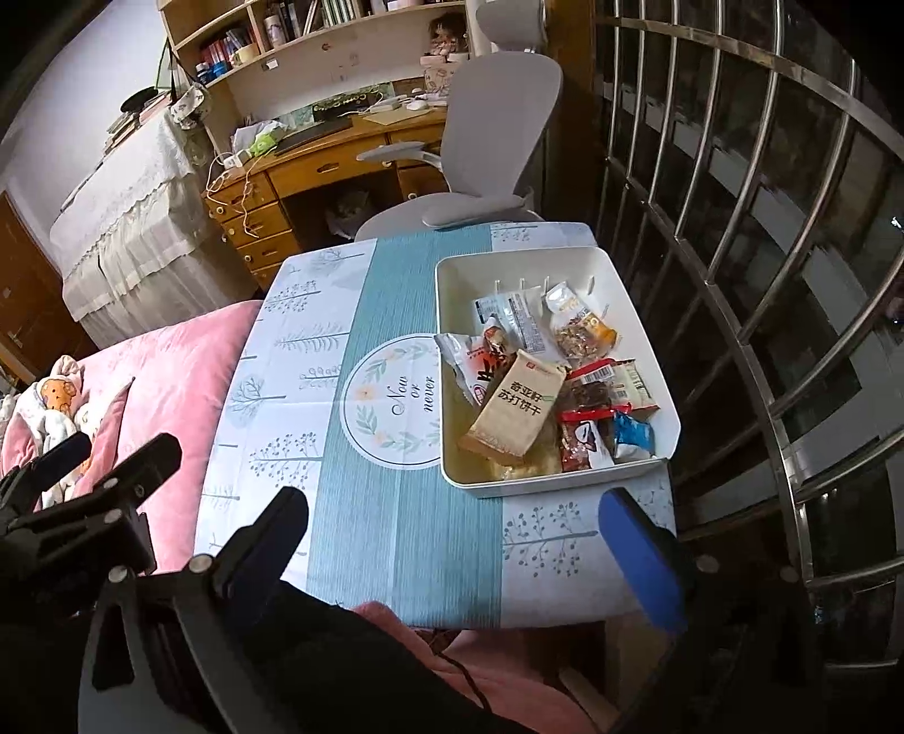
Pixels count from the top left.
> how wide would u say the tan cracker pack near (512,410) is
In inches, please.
around 2.4 inches
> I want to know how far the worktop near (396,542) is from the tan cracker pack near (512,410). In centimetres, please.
around 20.3 centimetres
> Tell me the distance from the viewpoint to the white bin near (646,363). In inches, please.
around 14.5 inches
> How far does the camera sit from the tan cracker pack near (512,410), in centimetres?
around 33.9 centimetres
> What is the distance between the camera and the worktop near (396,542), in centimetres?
around 36.9 centimetres
